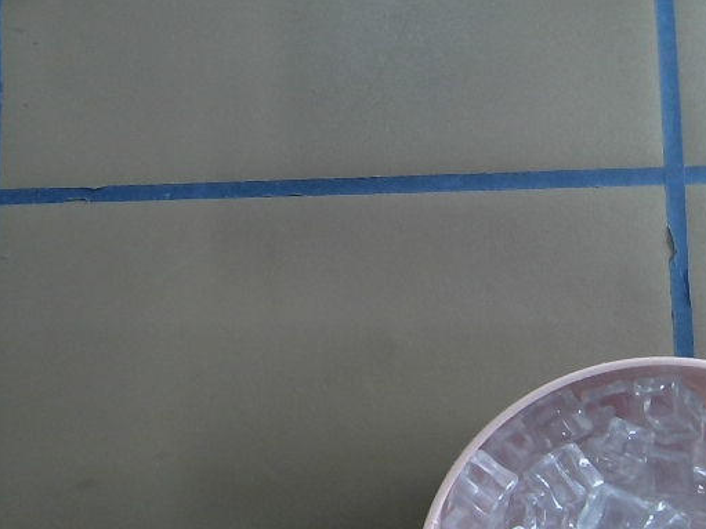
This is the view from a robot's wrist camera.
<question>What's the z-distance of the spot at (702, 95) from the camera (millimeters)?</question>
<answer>364</answer>
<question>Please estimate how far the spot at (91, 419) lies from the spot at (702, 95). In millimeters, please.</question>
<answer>395</answer>
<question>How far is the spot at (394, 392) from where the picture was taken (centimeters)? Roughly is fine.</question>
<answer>36</answer>
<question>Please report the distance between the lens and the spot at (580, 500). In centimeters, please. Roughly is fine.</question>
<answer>29</answer>
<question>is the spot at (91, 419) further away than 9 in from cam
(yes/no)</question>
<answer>yes</answer>
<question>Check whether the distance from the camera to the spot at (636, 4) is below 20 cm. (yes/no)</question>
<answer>no</answer>
